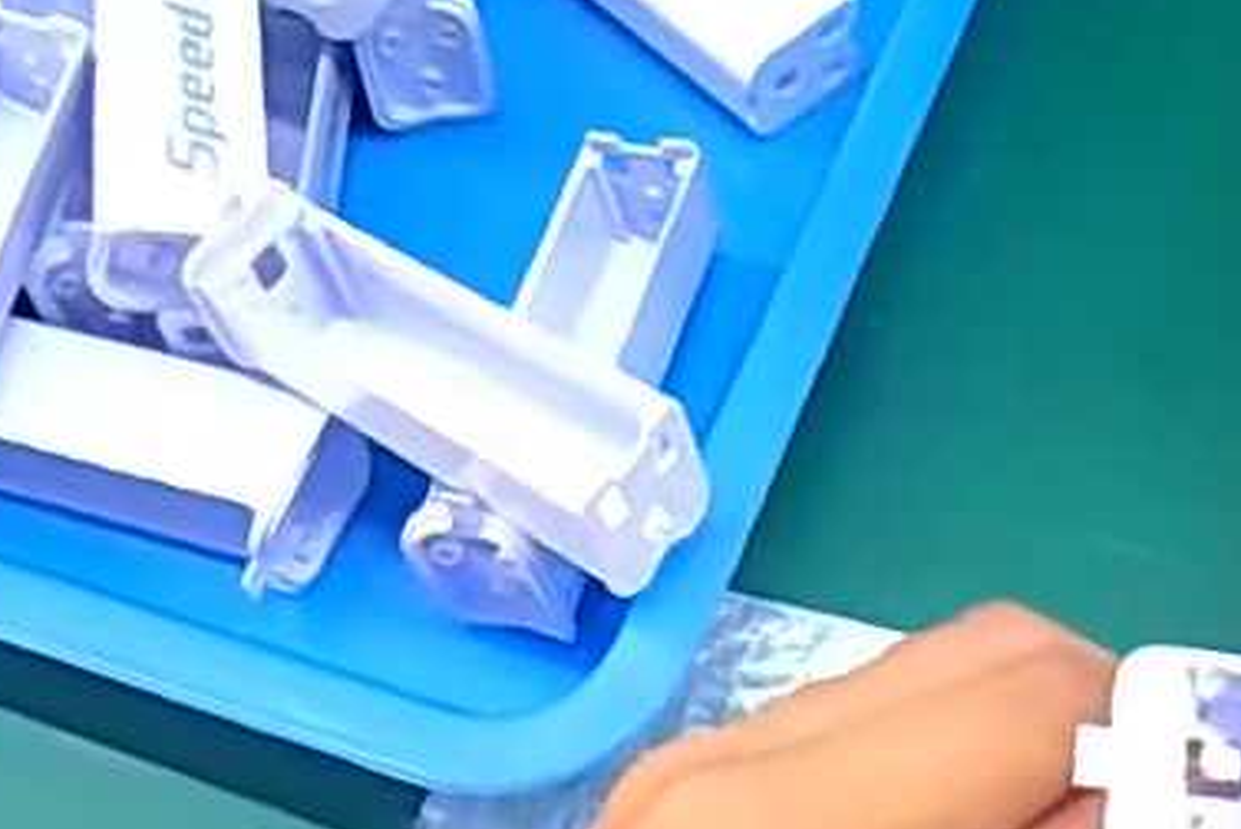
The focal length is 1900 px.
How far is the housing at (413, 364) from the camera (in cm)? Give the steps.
Edge pixels: (207, 231), (695, 530)
True size ≈ 10.2 cm
Size in the image = sqrt((695 - 207)^2 + (530 - 231)^2) = 572 px
Depth = focal length * true size / size in the image = 1900 * 10.2 / 572 = 33.9 cm
